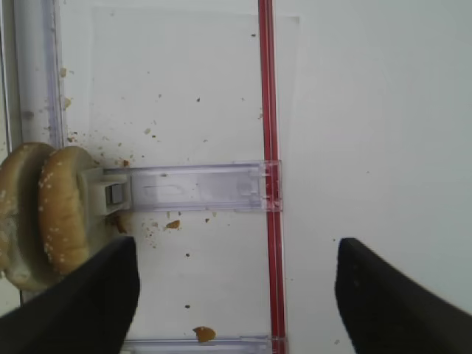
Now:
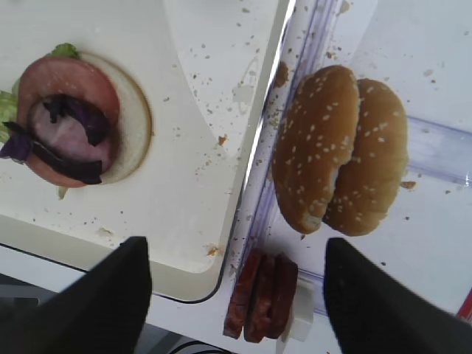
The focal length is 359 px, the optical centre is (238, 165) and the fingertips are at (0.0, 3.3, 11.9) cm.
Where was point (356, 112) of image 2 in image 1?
[16, 170]
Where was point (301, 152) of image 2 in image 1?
out of view
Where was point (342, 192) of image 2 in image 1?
[44, 241]
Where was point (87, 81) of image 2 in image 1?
out of view
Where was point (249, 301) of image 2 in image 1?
out of view
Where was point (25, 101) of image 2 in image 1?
out of view
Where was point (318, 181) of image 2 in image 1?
out of view
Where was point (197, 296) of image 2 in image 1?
out of view
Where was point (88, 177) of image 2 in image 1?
out of view
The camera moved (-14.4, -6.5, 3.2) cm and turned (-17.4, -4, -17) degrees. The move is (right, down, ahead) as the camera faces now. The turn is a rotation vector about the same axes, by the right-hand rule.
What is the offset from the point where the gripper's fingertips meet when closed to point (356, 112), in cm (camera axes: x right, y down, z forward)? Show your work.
Same point in image 1: (16, 170)
Lens distortion: small
With the camera's turn undone = (16, 170) rotated by (17.4, 4, 17) degrees = (60, -4)
Parallax in x = 60 - 356 = -296 px
Pixels from centre = 60 - 238 = -178 px
Depth = (focal length * move right - pixels from centre * move ahead) / parallax = (359 * (-14.4) - (-178) * 3.2) / (-296) = (-5169.6 - (-569.6)) / (-296) = -4600 / (-296) = 15.5 cm
Right of the camera = (x - centre x) * depth / focal length = (356 - 238) * 15.5 / 359 = 5.1 cm
Down from the camera = (y - centre y) * depth / focal length = (112 - 165) * 15.5 / 359 = -2.3 cm
Offset = (right, down, depth) - fingertips = (5.1, -2.3, 15.5) - (0.0, 3.3, 11.9) = (5.1, -5.6, 3.6) cm
Would the fingertips close on that exact spot? no
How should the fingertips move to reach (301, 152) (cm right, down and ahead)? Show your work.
Same point in image 1: out of view, so can't triangulate
Depth by eye: about 16.7 cm
Right of the camera = (x - centre x) * depth / focal length = (301 - 238) * 16.7 / 359 = 2.9 cm
Down from the camera = (y - centre y) * depth / focal length = (152 - 165) * 16.7 / 359 = -0.6 cm
Offset = (right, down, depth) - fingertips = (2.9, -0.6, 16.7) - (0.0, 3.3, 11.9) = (2.9, -3.9, 4.8) cm
Would the fingertips close on that exact spot? no
